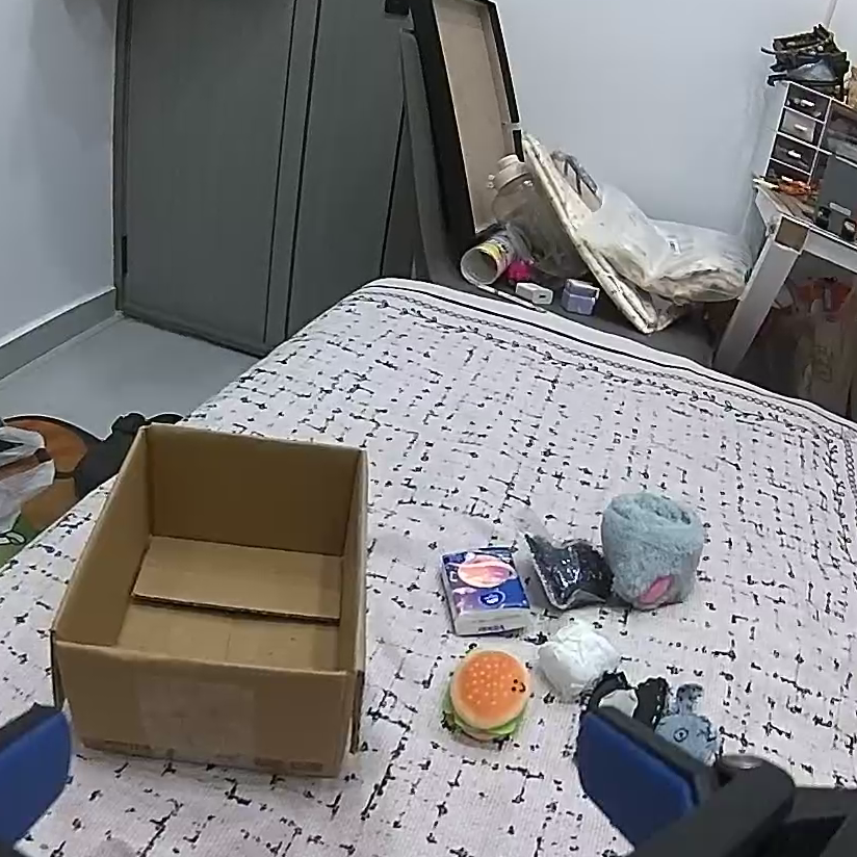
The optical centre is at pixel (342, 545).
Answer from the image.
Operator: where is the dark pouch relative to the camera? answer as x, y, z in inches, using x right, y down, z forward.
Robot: 6.7, 1.2, 21.1
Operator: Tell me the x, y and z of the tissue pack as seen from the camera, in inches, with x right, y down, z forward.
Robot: 4.2, 1.6, 21.0
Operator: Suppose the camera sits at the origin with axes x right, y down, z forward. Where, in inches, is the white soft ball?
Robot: 6.2, 3.2, 18.7
